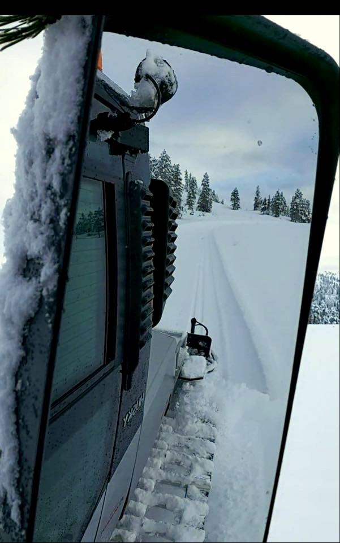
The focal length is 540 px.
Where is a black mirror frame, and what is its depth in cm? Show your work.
Location: (289, 65)
Opposite edges: (238, 17), (266, 539)
Size in pixels = √((266 - 238)² + (539 - 17)²) = 523 px
Real size ≈ 35.7 cm
Depth = focal length · real size / size in pixels = 540 · 35.7 / 523 = 36.9 cm
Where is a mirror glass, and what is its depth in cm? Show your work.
Location: (234, 251)
Opposite edges: (214, 57), (258, 539)
Size in pixels = √((258 - 214)² + (539 - 57)²) = 484 px
Real size ≈ 39.3 cm
Depth = focal length · real size / size in pixels = 540 · 39.3 / 484 = 43.8 cm
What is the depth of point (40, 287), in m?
0.34
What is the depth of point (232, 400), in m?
0.44
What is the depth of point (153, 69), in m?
0.39
